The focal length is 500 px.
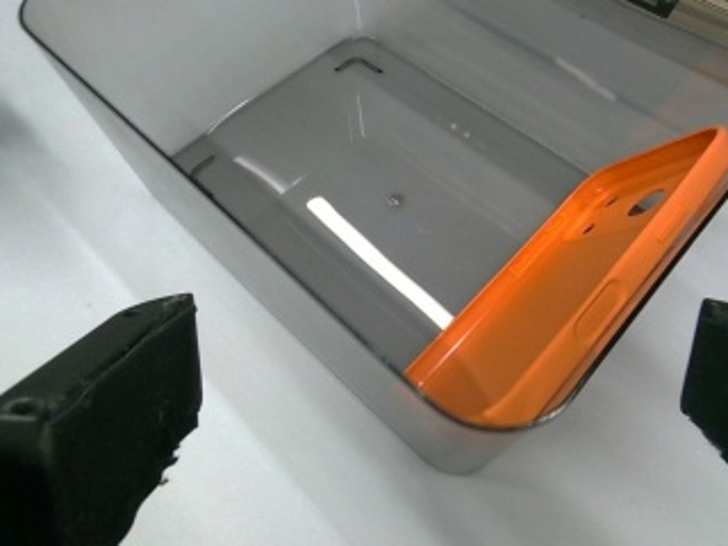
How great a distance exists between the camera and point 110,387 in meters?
0.065

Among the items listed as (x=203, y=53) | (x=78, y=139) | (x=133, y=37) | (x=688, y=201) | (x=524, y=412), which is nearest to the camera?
(x=524, y=412)

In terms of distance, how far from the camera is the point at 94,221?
261 millimetres

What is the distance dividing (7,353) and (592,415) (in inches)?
10.09

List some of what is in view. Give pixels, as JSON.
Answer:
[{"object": "bin", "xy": [249, 262]}, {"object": "orange phone case", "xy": [581, 296]}]

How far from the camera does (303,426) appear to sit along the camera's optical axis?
204mm

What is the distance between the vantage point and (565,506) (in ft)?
0.597

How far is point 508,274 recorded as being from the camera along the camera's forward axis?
0.223 m

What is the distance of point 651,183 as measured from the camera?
208 mm

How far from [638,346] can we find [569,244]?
53mm

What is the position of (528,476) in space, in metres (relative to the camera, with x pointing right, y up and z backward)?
(0.064, -0.079, -0.188)

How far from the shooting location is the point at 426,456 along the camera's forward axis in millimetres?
185

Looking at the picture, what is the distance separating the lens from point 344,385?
0.692ft

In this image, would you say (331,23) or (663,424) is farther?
(331,23)

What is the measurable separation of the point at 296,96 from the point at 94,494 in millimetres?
265

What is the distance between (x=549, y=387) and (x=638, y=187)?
129 millimetres

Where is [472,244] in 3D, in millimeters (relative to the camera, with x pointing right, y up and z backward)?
(53, 14, -237)

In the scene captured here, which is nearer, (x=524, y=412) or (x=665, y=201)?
(x=524, y=412)
